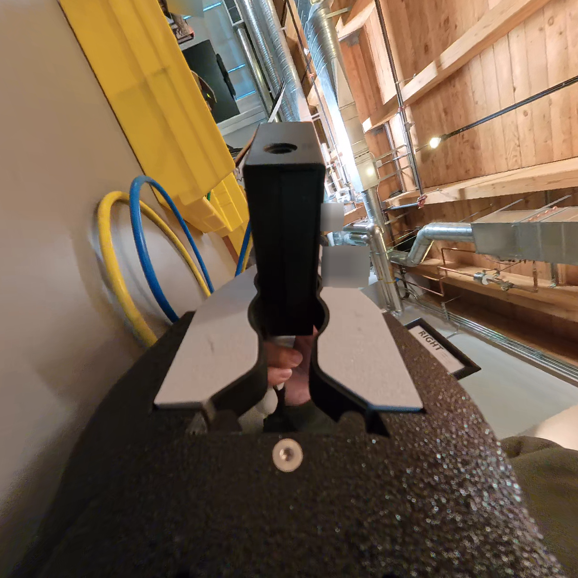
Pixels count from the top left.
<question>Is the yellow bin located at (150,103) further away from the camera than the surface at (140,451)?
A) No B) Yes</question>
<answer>B) Yes</answer>
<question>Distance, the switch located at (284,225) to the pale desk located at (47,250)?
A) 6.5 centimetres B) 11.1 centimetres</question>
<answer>B) 11.1 centimetres</answer>
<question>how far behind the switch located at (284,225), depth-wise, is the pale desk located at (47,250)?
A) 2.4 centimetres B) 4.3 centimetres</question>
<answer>A) 2.4 centimetres</answer>
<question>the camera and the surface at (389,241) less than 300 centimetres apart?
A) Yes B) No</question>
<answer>B) No</answer>
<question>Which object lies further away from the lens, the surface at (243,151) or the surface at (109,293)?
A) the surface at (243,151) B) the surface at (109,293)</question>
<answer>A) the surface at (243,151)</answer>
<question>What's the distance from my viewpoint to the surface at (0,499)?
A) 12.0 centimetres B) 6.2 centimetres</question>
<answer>B) 6.2 centimetres</answer>
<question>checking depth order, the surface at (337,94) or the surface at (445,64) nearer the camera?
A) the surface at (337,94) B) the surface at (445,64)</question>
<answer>B) the surface at (445,64)</answer>
